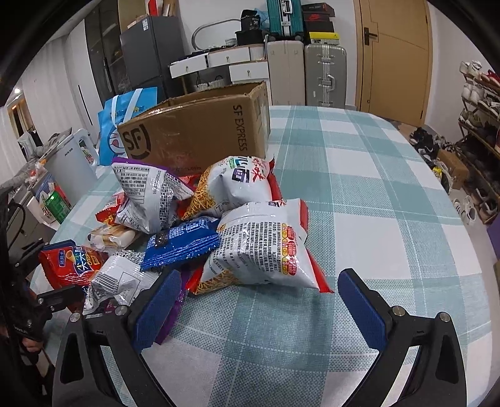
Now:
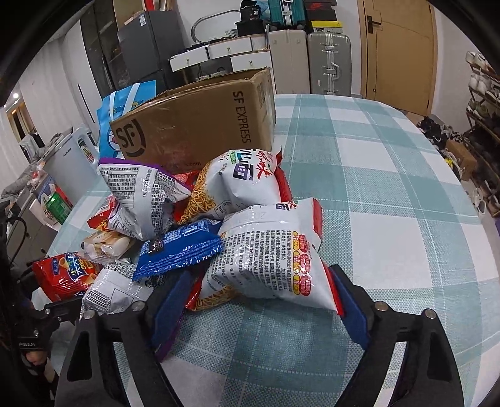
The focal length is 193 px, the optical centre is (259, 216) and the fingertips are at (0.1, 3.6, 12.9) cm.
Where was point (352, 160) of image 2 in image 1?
[338, 168]
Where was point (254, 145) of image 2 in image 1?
[250, 153]
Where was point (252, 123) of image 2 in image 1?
[248, 133]
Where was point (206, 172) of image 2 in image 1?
[208, 174]
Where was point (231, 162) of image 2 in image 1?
[230, 167]
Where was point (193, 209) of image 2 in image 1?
[196, 207]
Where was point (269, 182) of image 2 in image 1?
[262, 185]
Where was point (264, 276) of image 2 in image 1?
[258, 258]
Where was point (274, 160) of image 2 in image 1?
[267, 166]
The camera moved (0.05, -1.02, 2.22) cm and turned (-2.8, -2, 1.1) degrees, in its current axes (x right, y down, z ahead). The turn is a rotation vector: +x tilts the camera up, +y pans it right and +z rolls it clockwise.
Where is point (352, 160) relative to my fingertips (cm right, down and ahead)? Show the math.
In image 1: (338, 168)
Lens distortion: too large to triangulate
Depth by eye: about 21.1 cm
Right of the camera: about 11.5 cm
Down from the camera: about -6.9 cm
From the fingertips = (right, down, depth) - fingertips = (11.5, -6.9, 21.1) - (0.1, 3.6, 12.9) = (11.4, -10.5, 8.2) cm
Would closing now pinch that exact spot? no
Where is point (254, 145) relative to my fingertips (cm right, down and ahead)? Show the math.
In image 1: (250, 153)
Lens distortion: small
Without the rotation = (250, 153) rotated by (2.8, 2, -1.1) degrees = (255, 143)
Disparity in y = 143 - 145 = -2 px, too small to triangulate
Depth by eye: about 17.1 cm
Right of the camera: about -0.4 cm
Down from the camera: about -6.6 cm
From the fingertips = (right, down, depth) - fingertips = (-0.4, -6.6, 17.1) - (0.1, 3.6, 12.9) = (-0.5, -10.2, 4.2) cm
Would closing now pinch that exact spot? no
